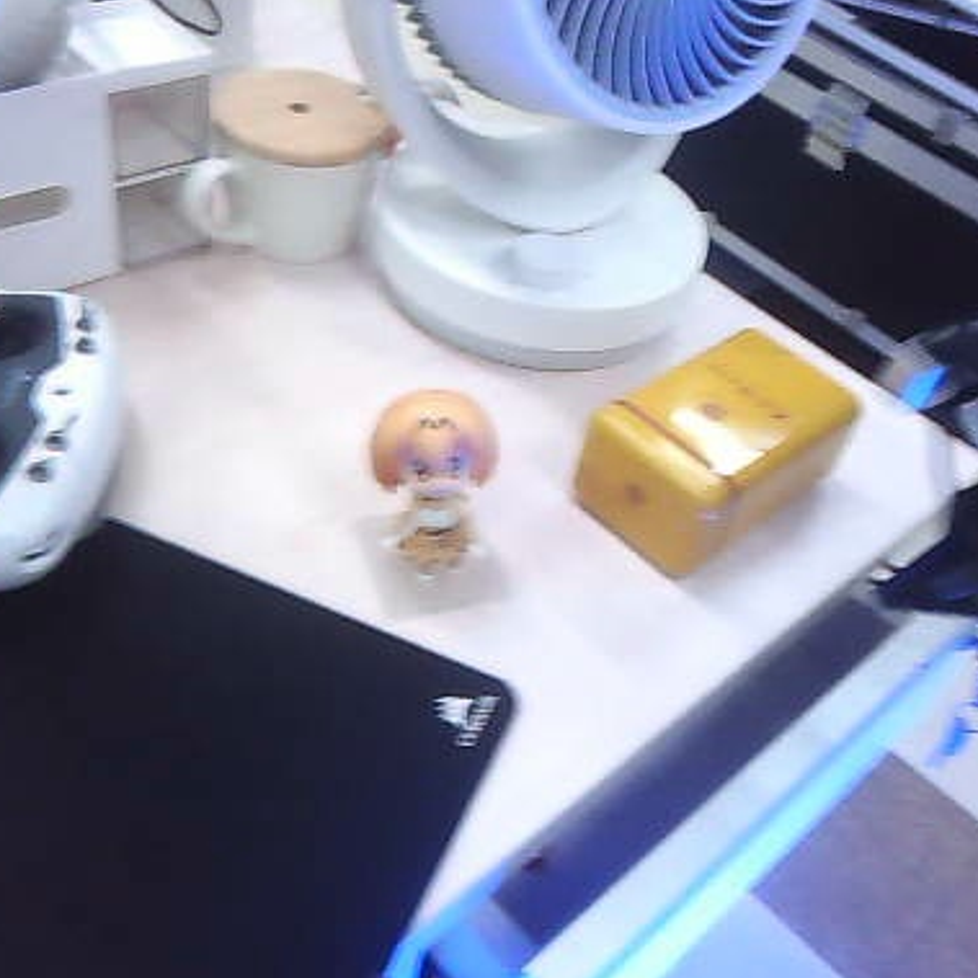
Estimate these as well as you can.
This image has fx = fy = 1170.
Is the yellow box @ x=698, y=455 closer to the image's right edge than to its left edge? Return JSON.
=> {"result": "yes"}
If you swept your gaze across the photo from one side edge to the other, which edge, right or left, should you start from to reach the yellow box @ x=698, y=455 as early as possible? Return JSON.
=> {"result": "right"}
